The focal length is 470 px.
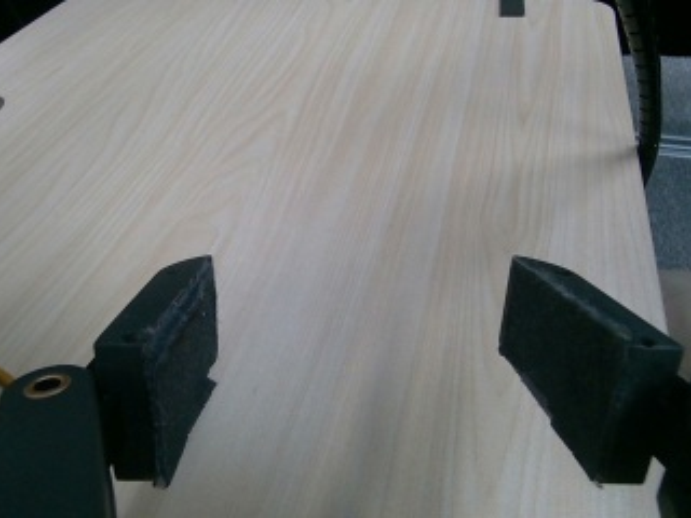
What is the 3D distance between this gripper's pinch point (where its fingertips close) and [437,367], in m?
0.112

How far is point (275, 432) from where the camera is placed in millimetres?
196

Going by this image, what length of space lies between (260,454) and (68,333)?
12.4 cm

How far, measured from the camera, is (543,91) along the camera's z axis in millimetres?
344

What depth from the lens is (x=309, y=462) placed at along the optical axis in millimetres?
187

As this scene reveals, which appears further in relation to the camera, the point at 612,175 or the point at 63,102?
the point at 63,102

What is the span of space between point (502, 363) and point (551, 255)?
71 millimetres

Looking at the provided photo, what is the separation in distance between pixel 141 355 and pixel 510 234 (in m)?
0.227

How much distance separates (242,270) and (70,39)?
39.1 centimetres

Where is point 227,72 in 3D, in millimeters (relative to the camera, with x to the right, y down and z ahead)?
(-102, -161, 398)

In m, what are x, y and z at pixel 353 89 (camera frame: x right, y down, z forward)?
(0.006, -0.132, 0.365)

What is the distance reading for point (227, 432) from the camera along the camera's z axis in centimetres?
19.7

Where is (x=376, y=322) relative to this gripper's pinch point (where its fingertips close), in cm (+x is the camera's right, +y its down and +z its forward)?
(1.2, 2.3, 11.4)

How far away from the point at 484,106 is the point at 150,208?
240mm

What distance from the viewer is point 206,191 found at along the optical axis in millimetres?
299

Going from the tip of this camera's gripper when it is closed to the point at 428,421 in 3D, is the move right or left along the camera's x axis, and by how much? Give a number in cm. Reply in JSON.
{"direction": "right", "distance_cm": 3.1}

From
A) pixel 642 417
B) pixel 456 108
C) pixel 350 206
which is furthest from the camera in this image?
pixel 456 108

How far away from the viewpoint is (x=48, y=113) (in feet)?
1.237

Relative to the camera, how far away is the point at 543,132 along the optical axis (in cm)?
31.4

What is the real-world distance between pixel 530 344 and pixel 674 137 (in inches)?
58.58

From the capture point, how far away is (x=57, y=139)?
35.1 cm

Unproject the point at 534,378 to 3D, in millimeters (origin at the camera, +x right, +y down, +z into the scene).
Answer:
(37, 24, 95)

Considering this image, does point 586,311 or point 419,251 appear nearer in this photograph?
point 586,311

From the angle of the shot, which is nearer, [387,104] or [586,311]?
[586,311]

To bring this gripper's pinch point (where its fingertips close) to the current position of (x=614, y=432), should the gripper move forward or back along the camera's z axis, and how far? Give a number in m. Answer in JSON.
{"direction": "back", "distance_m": 0.039}

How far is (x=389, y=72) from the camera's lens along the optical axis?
37.8 cm

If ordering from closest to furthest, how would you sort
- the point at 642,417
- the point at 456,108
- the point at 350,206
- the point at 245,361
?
the point at 642,417, the point at 245,361, the point at 350,206, the point at 456,108
